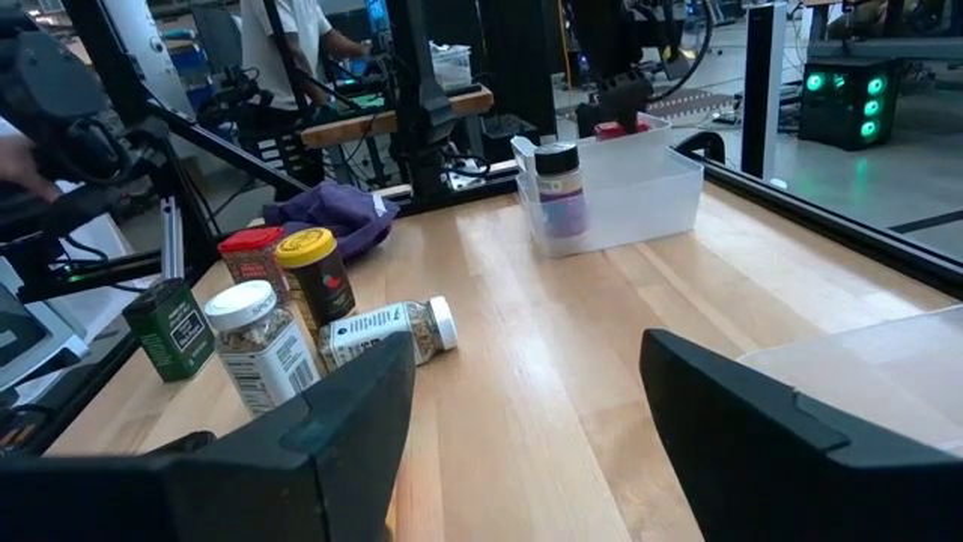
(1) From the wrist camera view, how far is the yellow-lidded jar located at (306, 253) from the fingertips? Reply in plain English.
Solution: About 12.9 in.
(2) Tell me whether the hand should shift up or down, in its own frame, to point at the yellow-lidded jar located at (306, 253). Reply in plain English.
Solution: Move the gripper down.
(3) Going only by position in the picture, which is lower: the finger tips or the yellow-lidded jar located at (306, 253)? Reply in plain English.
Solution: In the picture, the finger tips appear lower than the yellow-lidded jar located at (306, 253).
